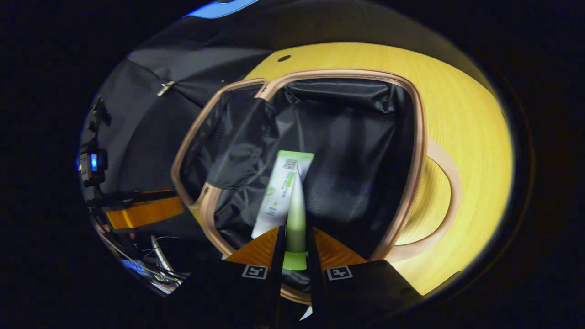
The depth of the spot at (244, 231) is 7.4 inches.
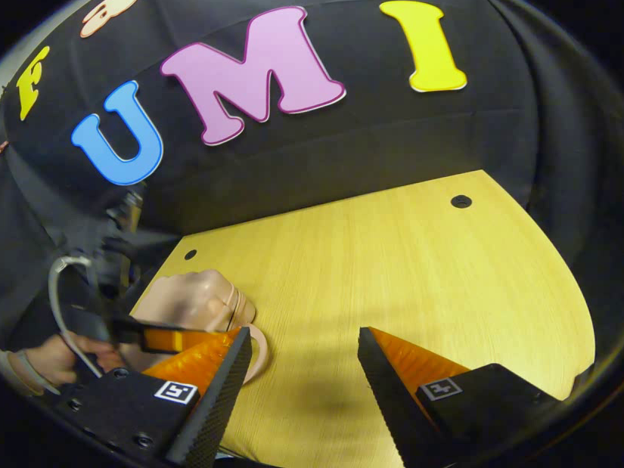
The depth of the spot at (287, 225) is 28.0 inches.
